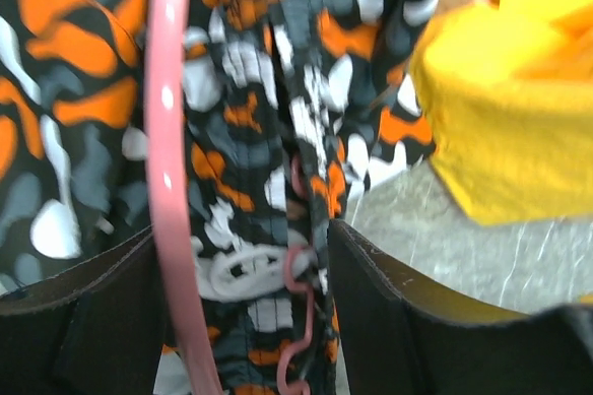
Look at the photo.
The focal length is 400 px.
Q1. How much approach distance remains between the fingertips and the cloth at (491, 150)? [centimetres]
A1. 13.5 centimetres

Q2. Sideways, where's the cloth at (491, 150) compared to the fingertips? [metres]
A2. 0.177 metres to the right

